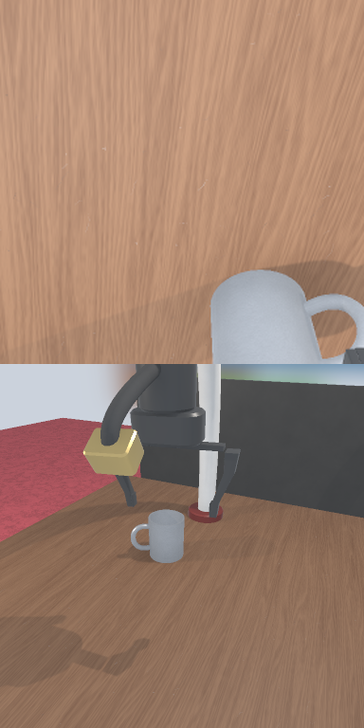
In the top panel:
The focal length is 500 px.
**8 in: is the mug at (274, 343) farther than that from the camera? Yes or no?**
Yes

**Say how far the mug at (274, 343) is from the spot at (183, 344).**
4.6 in

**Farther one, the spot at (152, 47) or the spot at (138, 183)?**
The spot at (138, 183)

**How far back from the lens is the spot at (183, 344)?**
15.5 in

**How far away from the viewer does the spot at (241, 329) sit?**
12.2 in

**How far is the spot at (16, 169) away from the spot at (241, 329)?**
6.8 in

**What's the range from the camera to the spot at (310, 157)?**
12.0 in

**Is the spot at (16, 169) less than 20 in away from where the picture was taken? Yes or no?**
Yes

